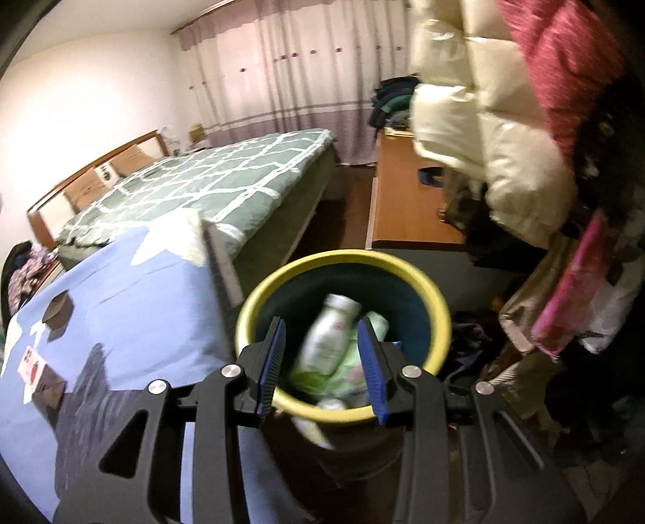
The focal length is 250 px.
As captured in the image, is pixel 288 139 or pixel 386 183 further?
pixel 288 139

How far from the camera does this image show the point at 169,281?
27.8 cm

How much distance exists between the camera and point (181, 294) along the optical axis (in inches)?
10.17

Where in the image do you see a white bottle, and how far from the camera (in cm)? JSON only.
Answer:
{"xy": [329, 338], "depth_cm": 34.4}

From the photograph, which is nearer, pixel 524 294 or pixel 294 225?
pixel 524 294

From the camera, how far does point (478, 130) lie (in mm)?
207

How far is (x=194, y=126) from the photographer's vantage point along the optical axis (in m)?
2.829

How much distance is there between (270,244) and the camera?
1.017m

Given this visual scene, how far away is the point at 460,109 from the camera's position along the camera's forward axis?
0.210m

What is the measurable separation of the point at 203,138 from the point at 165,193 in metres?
2.222

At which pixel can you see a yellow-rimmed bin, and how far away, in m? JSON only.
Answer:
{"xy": [437, 306], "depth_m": 0.258}

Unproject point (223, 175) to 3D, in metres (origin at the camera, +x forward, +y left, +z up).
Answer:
(1.270, 0.545, 0.500)

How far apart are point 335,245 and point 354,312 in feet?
4.669

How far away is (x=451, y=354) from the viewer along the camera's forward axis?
1.997 feet

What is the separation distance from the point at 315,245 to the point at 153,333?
5.262 feet

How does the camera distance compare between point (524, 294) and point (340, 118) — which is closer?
point (524, 294)

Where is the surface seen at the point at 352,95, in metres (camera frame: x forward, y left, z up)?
(2.292, -0.364, 1.877)

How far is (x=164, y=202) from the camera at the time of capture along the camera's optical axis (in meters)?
1.144

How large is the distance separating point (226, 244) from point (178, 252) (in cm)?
40.0
